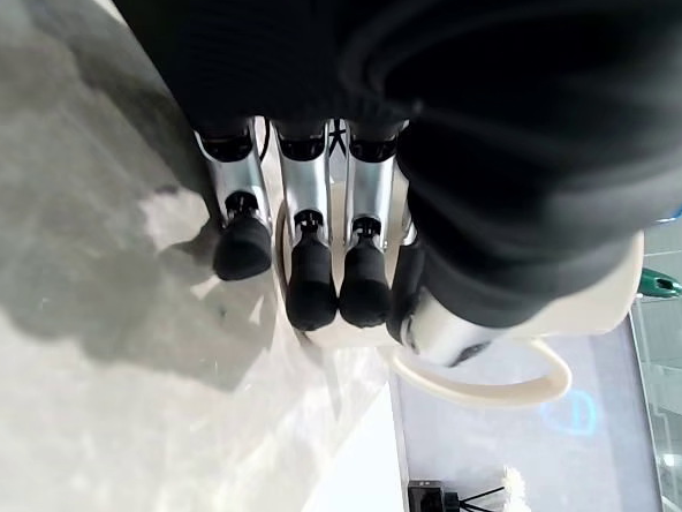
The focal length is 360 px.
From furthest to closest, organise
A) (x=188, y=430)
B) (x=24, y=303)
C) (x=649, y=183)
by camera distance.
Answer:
(x=188, y=430) → (x=24, y=303) → (x=649, y=183)

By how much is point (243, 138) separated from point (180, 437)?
0.092 meters

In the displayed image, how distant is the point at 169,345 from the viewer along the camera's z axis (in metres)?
0.106

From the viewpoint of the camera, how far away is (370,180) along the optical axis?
5.06 inches

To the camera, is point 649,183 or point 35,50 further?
point 35,50

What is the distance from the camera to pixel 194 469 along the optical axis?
10.7cm

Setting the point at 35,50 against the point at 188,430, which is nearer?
the point at 35,50

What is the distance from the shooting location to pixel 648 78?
0.139ft

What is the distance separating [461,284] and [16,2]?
0.368 feet

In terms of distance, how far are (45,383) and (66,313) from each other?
0.049ft

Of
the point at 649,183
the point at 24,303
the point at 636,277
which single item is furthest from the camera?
the point at 636,277

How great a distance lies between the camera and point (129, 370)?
92 millimetres

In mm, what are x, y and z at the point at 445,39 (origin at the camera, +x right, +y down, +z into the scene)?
(14, -29, 50)

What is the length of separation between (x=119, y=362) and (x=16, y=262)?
0.105ft

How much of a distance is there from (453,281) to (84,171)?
90 millimetres

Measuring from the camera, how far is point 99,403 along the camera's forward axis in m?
0.083

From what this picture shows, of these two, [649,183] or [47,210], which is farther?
[47,210]

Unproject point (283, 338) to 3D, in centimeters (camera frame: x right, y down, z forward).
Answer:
(-2.9, 4.2, 18.2)

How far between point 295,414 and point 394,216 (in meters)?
0.111

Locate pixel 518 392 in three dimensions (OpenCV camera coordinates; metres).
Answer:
(0.101, 0.077, 0.199)

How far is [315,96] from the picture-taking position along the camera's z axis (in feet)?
0.233

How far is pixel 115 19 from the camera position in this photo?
10.6 cm

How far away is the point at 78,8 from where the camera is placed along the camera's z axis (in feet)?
0.311
